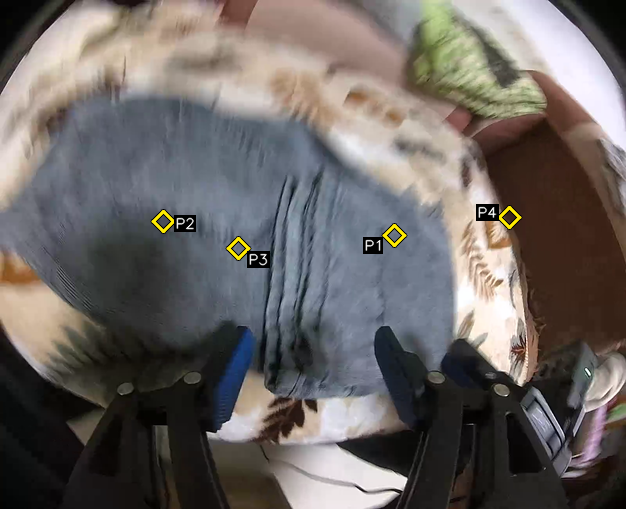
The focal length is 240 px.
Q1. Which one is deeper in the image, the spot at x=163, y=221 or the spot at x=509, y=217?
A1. spot at x=509, y=217

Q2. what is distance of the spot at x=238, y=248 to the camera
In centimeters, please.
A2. 14.5

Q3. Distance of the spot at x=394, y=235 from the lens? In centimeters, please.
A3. 22.0

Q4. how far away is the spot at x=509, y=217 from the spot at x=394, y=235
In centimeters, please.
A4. 60.4

